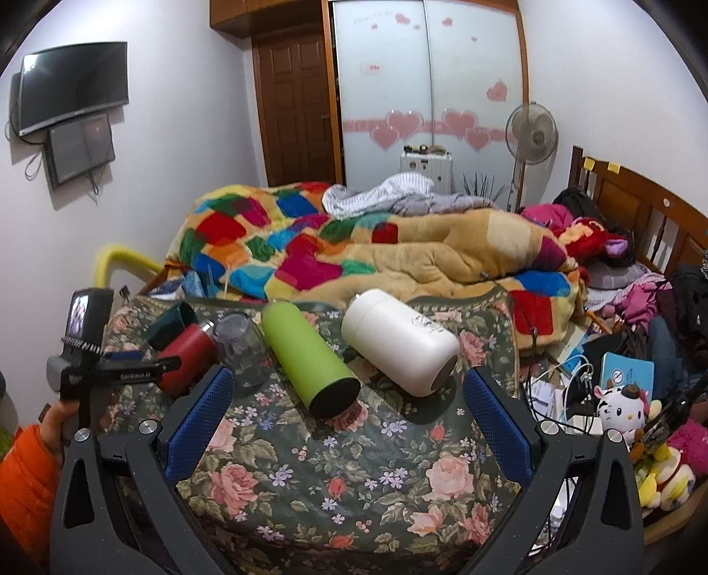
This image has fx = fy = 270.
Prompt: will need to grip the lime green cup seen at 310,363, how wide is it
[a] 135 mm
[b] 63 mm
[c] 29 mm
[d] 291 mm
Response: b

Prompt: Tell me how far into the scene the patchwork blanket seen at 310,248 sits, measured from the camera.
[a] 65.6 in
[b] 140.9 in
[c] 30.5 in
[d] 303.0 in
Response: c

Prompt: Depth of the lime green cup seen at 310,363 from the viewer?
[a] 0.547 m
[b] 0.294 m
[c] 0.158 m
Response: b

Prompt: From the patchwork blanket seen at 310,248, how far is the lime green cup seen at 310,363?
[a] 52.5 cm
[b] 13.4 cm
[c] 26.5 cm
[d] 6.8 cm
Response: a

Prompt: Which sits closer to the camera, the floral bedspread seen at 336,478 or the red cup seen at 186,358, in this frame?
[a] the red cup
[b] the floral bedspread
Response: b

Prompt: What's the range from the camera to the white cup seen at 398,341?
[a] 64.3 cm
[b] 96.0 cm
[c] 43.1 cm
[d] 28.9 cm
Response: d

